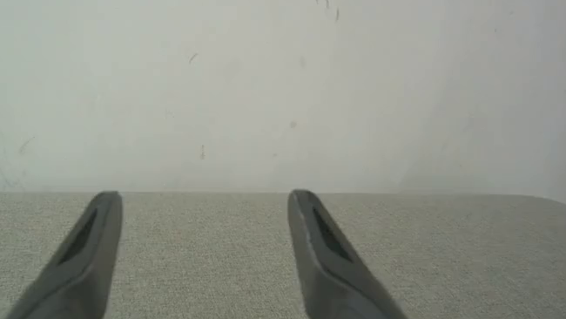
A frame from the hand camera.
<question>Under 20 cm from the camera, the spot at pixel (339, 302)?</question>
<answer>yes</answer>
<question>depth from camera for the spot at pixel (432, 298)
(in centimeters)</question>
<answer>about 34.1 cm</answer>
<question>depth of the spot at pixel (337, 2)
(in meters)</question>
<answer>about 0.543 m</answer>
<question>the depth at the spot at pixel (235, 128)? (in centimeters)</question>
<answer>about 58.0 cm</answer>
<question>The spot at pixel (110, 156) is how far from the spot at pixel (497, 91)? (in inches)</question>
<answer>about 23.0 in</answer>
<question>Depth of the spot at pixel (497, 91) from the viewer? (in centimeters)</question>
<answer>about 70.2 cm</answer>
